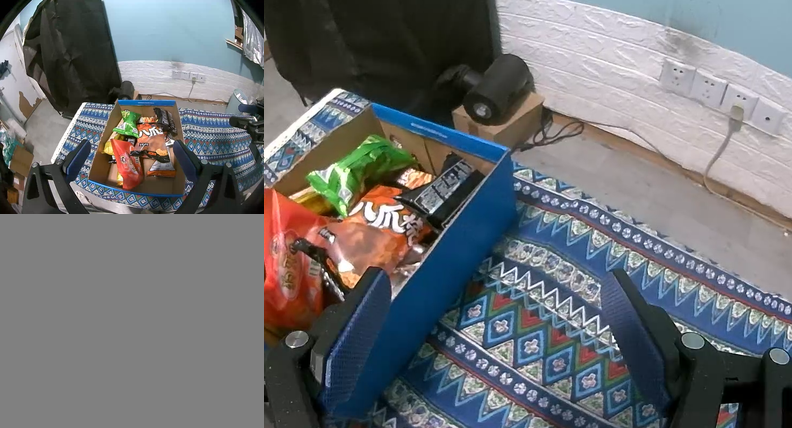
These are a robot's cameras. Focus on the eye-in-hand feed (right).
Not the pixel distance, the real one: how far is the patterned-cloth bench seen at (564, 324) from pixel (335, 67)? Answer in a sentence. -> Measured in 3D, the distance from the patterned-cloth bench seen at (564, 324) to pixel (335, 67) is 27.3 inches.
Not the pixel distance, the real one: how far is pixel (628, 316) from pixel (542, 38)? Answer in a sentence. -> Measured in 3D, the distance from pixel (628, 316) to pixel (542, 38) is 36.3 inches.
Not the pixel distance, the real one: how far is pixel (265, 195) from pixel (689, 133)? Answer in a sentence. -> Measured in 3D, the distance from pixel (265, 195) to pixel (689, 133) is 36.3 inches.
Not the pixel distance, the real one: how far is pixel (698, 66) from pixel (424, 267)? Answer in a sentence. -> Measured in 3D, the distance from pixel (698, 66) to pixel (424, 267) is 29.5 inches.
